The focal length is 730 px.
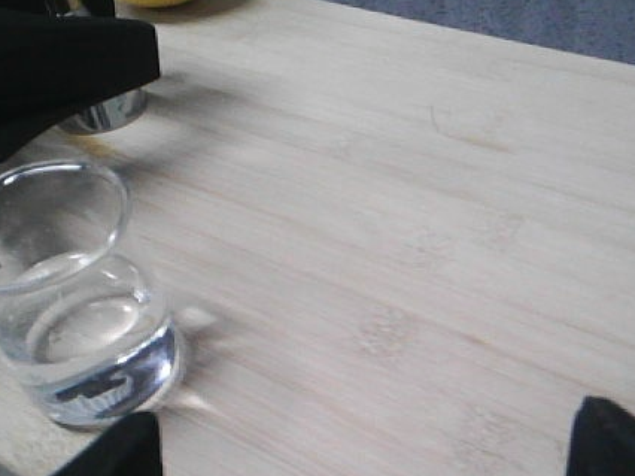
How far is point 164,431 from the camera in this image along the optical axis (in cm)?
20.8

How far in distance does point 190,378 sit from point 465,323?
3.34 inches

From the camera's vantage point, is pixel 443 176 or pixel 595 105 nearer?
pixel 443 176

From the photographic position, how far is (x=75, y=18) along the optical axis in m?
0.282

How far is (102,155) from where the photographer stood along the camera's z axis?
31.3 cm

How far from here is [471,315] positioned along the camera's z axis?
22.3 cm

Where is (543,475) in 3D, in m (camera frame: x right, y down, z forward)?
(0.058, 0.061, 0.183)

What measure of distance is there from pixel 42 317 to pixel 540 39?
0.975ft

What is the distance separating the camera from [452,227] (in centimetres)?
25.4

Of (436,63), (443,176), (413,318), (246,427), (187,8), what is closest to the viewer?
(246,427)

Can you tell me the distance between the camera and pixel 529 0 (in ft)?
1.369

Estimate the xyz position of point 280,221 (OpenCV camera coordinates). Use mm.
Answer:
(-13, -6, 266)

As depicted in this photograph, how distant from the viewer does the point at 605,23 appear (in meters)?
0.391

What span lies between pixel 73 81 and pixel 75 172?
0.089 m

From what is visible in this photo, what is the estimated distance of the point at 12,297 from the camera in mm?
183

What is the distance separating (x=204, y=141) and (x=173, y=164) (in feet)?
0.061
